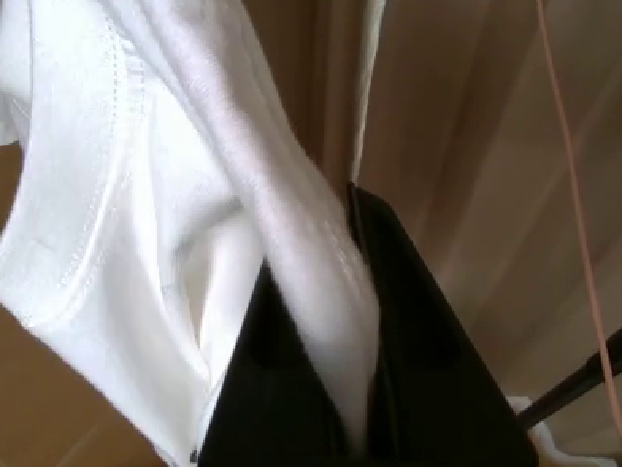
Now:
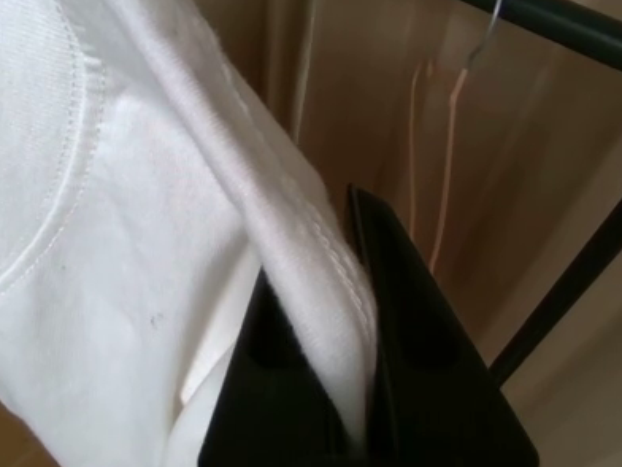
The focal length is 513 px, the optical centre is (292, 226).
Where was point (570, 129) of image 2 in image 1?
out of view
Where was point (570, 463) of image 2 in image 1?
out of view
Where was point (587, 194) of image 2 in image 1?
out of view
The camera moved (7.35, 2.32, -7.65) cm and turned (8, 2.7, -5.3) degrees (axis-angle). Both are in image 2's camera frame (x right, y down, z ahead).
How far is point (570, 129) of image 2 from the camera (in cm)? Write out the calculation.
Match in image 1: out of view, so can't triangulate
Depth by eye: about 53.2 cm
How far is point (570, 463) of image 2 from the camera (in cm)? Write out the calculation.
Match in image 1: out of view, so can't triangulate
Depth by eye: about 80.6 cm
